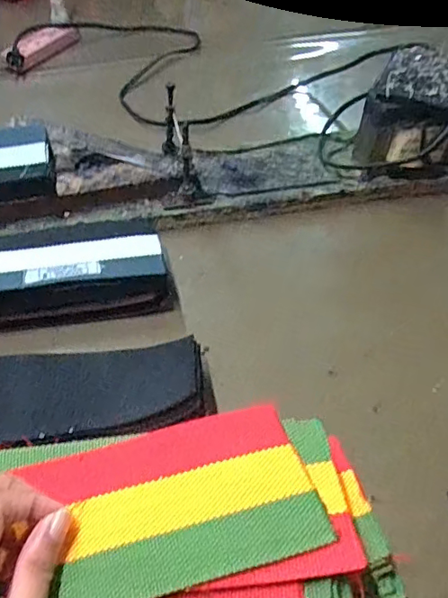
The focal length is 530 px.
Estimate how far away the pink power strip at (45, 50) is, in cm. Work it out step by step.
Edges: (19, 71), (80, 34)
Real size: about 11.3 cm
Size in pixels = sqrt((80 - 19)^2 + (71 - 34)^2) = 71 px
Depth = focal length * real size / size in pixels = 530 * 11.3 / 71 = 84.4 cm
